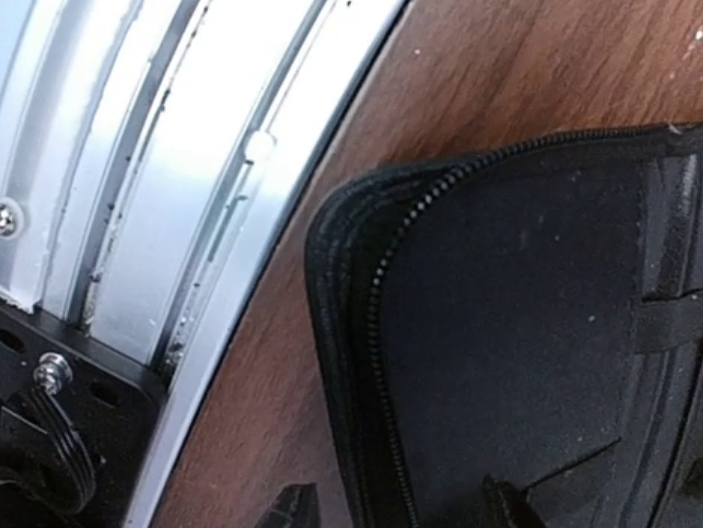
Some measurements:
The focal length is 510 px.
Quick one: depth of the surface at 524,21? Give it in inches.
4.3 in
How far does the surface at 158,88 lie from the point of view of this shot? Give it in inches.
4.6 in
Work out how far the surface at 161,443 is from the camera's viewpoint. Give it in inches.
6.2 in
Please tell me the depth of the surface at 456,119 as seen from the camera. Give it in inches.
4.7 in
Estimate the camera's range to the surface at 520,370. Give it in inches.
5.0 in
